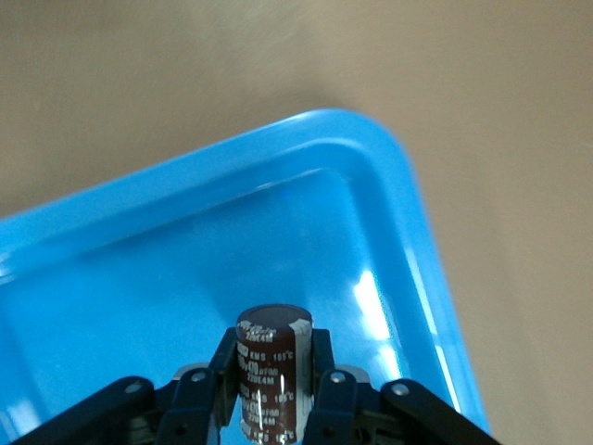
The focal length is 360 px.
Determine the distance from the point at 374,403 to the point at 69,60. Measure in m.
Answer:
0.200
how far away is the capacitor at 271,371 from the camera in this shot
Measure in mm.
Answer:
129
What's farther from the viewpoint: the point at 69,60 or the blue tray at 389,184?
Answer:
point at 69,60
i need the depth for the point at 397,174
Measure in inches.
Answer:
5.8
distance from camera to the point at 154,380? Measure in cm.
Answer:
19.0
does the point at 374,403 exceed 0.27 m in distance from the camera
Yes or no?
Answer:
No.
